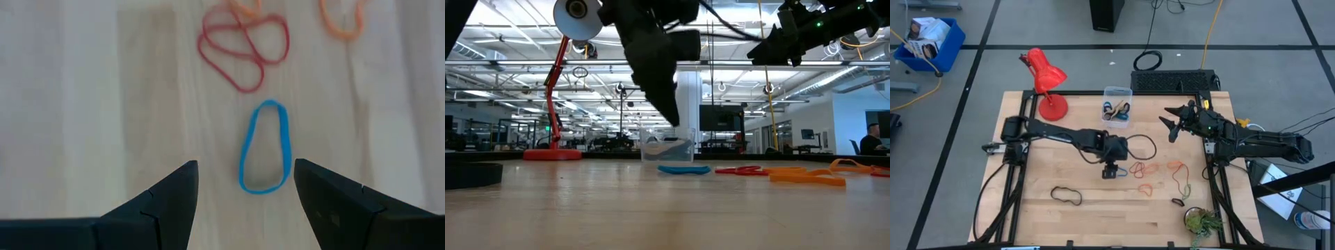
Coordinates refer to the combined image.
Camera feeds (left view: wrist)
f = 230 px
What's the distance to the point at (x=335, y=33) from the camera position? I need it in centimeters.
Roughly 18.7cm

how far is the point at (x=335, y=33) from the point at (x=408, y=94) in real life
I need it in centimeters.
Roughly 7.8cm

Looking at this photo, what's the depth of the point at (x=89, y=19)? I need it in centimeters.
Roughly 18.6cm

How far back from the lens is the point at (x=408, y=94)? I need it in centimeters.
Roughly 18.3cm

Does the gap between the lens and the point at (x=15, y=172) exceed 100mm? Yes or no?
Yes

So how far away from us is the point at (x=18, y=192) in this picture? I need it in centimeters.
Roughly 17.4cm

